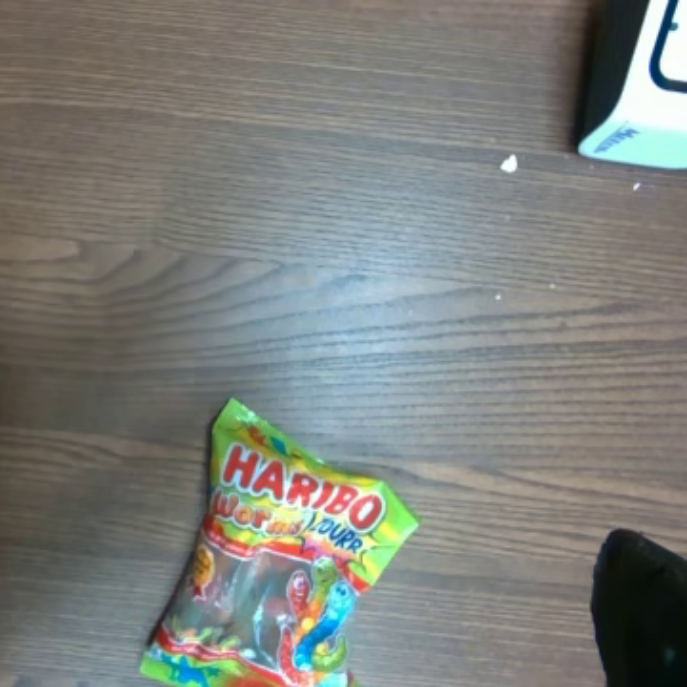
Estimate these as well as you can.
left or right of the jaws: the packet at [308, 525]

It's right for the packet at [308, 525].

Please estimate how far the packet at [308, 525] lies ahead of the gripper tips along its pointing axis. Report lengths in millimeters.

The packet at [308, 525] is 218 millimeters ahead.

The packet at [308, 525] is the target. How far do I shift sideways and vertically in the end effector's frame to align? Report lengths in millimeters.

You'd move 29 millimeters to the right and 190 millimeters down.

